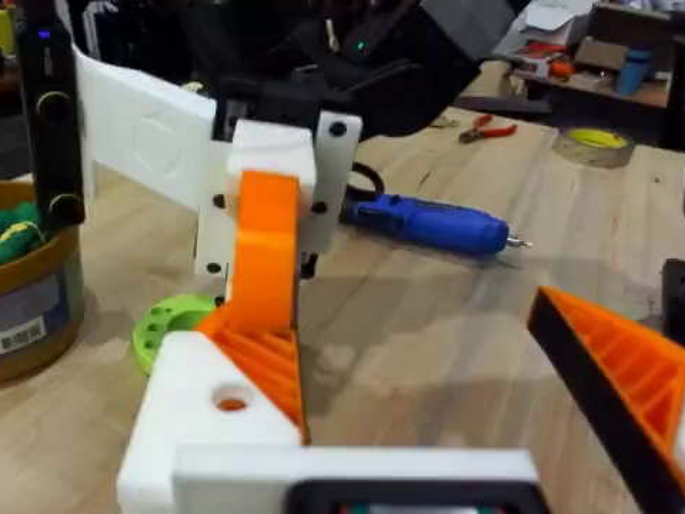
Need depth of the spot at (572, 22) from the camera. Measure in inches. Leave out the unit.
87.2

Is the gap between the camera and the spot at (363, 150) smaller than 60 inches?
Yes

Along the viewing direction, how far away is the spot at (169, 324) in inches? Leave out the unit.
15.2

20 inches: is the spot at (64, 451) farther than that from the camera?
No

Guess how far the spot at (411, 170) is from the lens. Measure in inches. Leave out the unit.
28.3

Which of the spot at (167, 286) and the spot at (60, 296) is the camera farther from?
spot at (167, 286)

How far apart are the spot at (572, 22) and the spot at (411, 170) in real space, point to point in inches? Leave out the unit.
75.2

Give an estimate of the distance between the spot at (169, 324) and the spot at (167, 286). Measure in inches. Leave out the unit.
3.0

